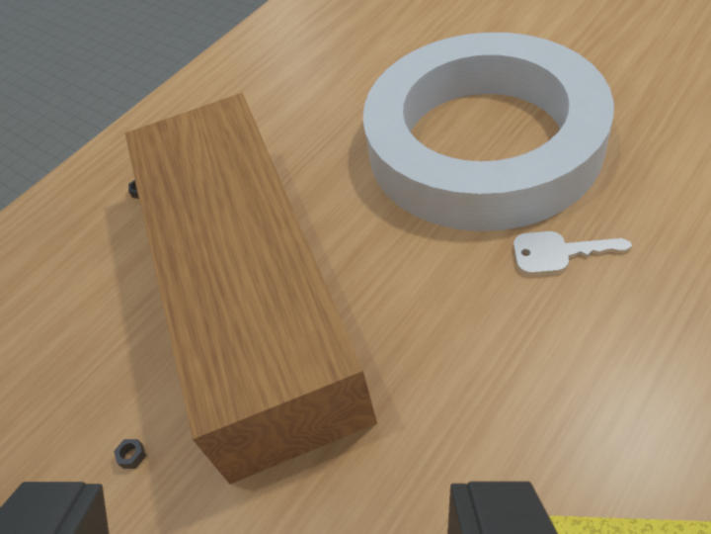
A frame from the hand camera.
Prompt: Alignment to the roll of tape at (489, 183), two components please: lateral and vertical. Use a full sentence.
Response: To center the roll of tape on the tool axis, the gripper moves 6.9cm to the right and 0.9cm up.

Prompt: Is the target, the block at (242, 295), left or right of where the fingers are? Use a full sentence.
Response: To grasp the block at (242, 295), the jaws have to slide left.

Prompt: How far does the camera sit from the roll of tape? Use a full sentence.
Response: The z-distance from the camera to the roll of tape is 27.6cm.

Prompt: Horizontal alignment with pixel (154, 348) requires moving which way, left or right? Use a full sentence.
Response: The side of the gripper that pixel (154, 348) is on is the left.

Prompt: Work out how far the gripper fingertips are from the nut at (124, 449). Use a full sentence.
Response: Measured from the fingertips, the nut at (124, 449) is 17.4cm away.

